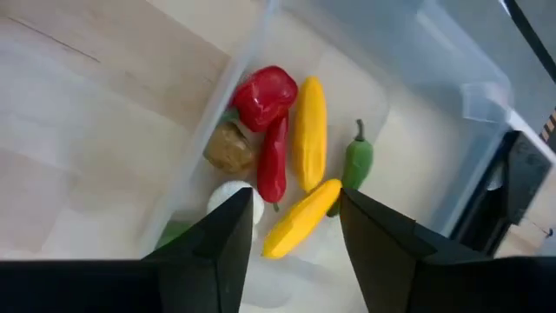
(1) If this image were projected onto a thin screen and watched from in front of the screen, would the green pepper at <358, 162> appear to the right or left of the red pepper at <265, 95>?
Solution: Right
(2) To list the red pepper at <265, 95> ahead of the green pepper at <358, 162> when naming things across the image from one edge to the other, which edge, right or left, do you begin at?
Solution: Left
